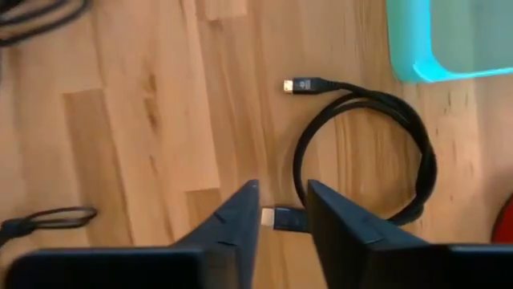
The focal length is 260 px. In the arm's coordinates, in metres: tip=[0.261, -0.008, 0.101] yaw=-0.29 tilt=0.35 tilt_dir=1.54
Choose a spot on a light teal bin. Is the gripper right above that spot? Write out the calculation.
Light teal bin: pixel (451, 34)
Where the gripper would land: (285, 163)
Offset right in the picture ≈ 0.137 m
Offset up in the picture ≈ 0.109 m
Picture right, in the arm's axes = (cos(yaw), sin(yaw)) = (cos(-0.29), sin(-0.29)) = (0.958, -0.286)
Picture up, in the arm's axes = (-sin(yaw), cos(yaw)) = (0.286, 0.958)
Move = offset right × picture right + offset up × picture up = 0.137 × (0.958, -0.286) + 0.109 × (0.286, 0.958) = (0.162, 0.065) m
Target = tip + move = (0.261, -0.008) + (0.162, 0.065) = (0.423, 0.057) m
Distance to move = √(0.162² + 0.065²) = 0.175 m
Lined up (within 0.02 m)? 0.175 ≥ 0.02, so no
